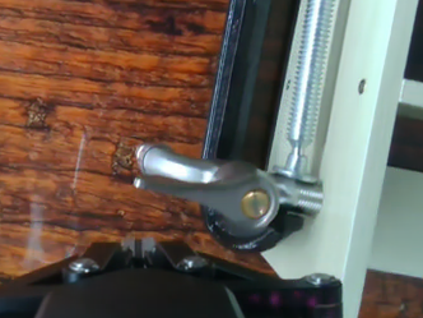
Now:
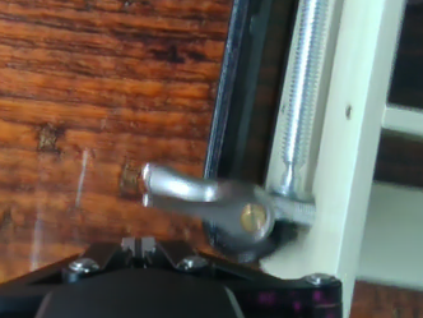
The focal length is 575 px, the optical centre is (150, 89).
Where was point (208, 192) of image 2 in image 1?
[207, 174]
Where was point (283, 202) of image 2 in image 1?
[288, 184]
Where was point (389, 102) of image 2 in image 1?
[405, 78]
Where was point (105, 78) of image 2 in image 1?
[97, 51]
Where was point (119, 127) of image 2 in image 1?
[112, 103]
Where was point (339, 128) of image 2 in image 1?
[351, 105]
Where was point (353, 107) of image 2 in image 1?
[367, 82]
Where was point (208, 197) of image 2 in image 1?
[206, 180]
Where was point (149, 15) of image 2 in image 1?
out of view
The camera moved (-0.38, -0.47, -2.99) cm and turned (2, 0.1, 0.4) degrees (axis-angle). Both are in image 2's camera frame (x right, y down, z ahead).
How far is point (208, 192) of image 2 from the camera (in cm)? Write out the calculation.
In image 1: (207, 174)
Lens distortion: small
With the camera's turn undone = (207, 174) rotated by (-2, -0.1, -0.4) degrees = (207, 194)
Parallax in y = 194 − 192 = 2 px, too small to triangulate
Depth by eye ≈ 33.9 cm
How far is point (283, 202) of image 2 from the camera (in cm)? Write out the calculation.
In image 1: (288, 184)
Lens distortion: small
With the camera's turn undone = (288, 184) rotated by (-2, -0.1, -0.4) degrees = (289, 204)
Parallax in x = 289 − 283 = 6 px, too small to triangulate
Depth by eye ≈ 35.5 cm
